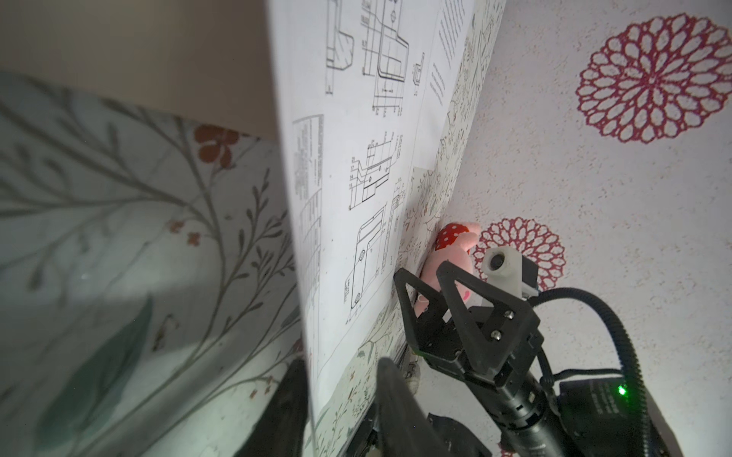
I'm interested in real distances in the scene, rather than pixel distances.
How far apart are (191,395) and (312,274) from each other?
0.061 meters

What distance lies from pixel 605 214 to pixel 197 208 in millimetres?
691

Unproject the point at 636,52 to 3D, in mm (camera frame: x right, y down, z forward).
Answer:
(530, -293, 462)

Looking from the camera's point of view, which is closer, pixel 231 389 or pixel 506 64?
pixel 231 389

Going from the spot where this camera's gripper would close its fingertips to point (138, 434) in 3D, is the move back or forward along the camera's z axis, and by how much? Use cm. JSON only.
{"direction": "back", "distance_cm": 2.4}

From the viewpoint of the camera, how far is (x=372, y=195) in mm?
162

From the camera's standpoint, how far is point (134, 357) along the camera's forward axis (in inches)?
2.48

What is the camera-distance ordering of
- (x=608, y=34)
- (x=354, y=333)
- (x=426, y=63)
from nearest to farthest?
(x=426, y=63) < (x=354, y=333) < (x=608, y=34)

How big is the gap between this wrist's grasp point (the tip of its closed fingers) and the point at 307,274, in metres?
0.043

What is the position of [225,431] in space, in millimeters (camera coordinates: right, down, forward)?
(-47, 77, 102)

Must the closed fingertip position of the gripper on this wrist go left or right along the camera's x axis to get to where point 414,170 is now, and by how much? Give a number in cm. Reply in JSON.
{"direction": "right", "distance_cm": 6.5}

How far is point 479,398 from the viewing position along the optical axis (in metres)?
0.238

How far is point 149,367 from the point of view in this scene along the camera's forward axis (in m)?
0.067

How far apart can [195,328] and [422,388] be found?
736mm

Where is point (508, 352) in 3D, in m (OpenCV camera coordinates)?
(0.124, 0.089, 0.193)

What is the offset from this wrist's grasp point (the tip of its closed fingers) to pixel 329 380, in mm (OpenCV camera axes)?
(-10, 56, 95)

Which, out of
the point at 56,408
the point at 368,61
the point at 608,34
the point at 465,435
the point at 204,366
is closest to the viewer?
the point at 56,408

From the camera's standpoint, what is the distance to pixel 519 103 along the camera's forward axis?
21.61 inches

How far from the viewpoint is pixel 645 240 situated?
468mm

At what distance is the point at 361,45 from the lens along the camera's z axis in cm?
10.5

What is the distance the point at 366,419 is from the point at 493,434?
45.4 centimetres

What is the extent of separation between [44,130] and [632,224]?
72.9 centimetres

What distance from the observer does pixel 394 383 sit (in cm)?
7.3

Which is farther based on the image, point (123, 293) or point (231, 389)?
point (231, 389)

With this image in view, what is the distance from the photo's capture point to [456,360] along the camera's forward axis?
22.6cm

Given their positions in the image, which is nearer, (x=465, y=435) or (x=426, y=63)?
(x=426, y=63)

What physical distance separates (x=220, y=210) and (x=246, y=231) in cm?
1.2
